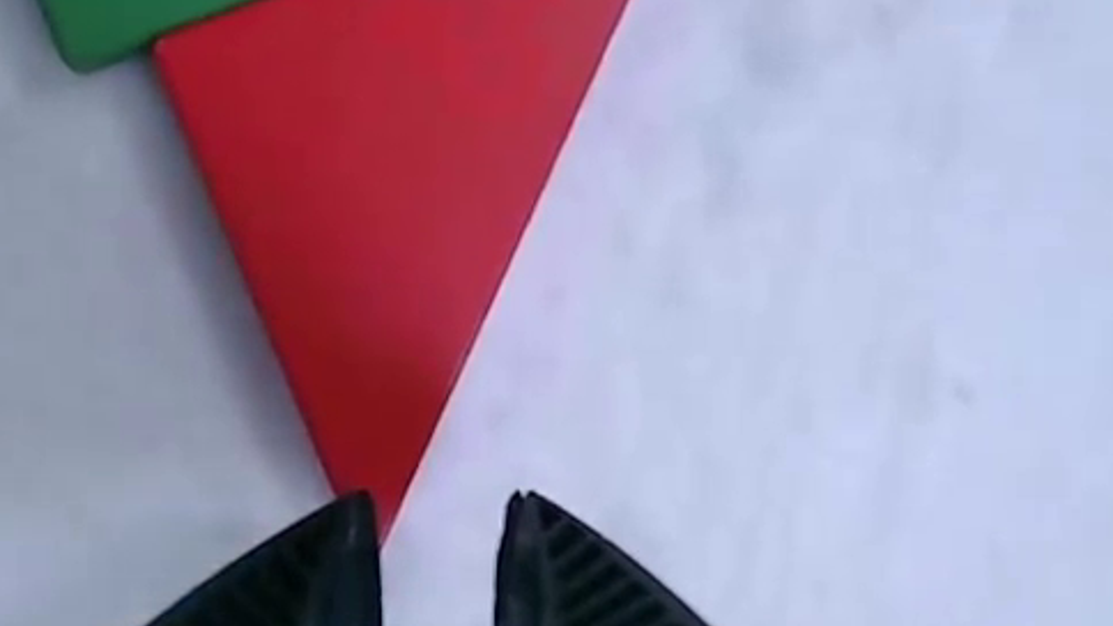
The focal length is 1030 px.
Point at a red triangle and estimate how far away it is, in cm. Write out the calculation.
Location: (375, 116)
Opposite edges: (188, 29), (542, 190)
Apparent span = √((542 - 188)² + (190 - 29)²) = 389 px
Actual span ≈ 4.5 cm
Distance from the camera = focal length · actual span / apparent span = 1030 · 4.5 / 389 = 11.9 cm
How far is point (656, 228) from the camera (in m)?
0.13
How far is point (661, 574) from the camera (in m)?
0.14
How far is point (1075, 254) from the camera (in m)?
0.14
